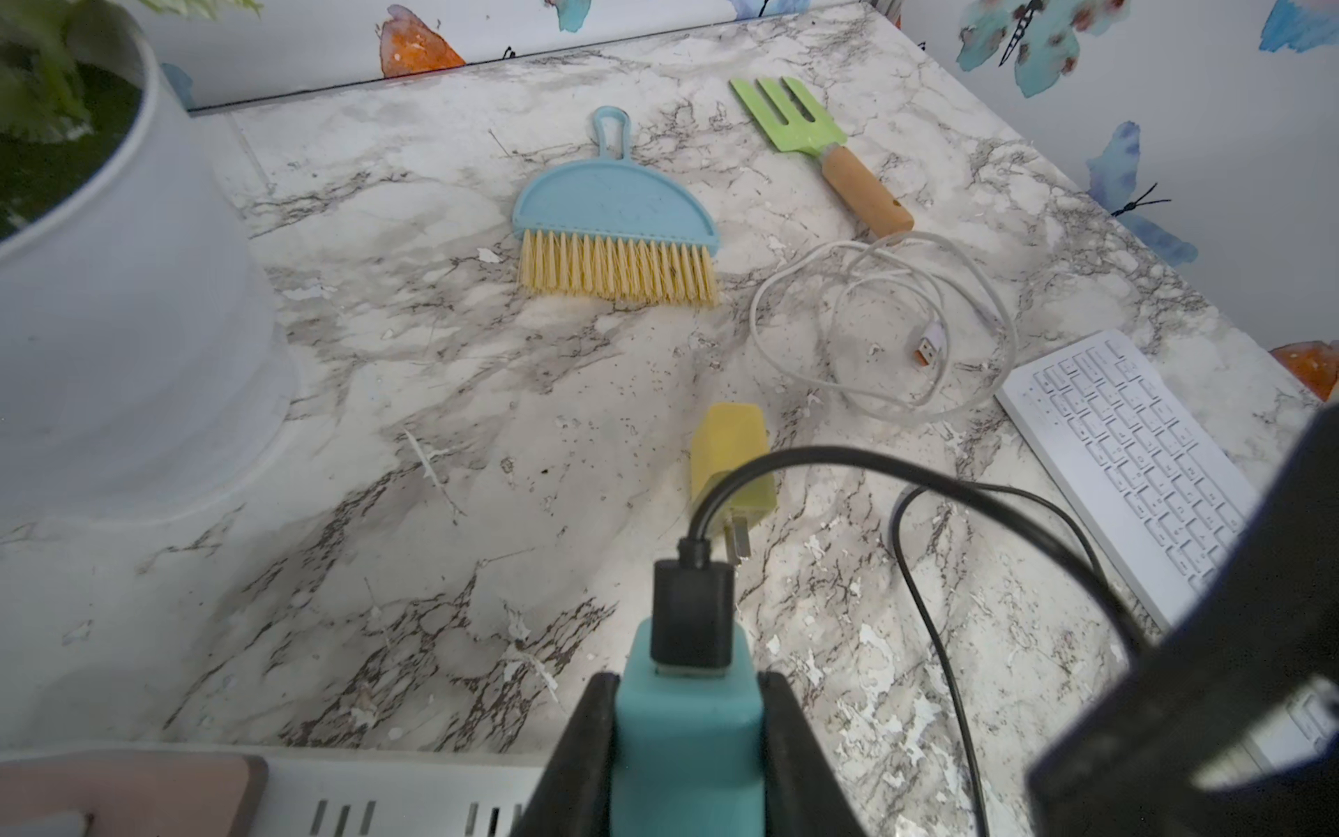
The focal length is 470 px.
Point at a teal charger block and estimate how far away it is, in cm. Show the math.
Location: (685, 782)
Edge pixels: (615, 728), (761, 728)
Size in the image = 761 - 615 = 146 px
Physical size ~ 2.2 cm
Distance from the camera = focal length * physical size / size in the image = 470 * 2.2 / 146 = 7.1 cm
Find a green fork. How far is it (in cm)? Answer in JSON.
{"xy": [811, 134], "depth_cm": 37.3}
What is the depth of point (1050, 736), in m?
0.217
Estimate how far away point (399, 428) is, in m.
0.210
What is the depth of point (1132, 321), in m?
0.376
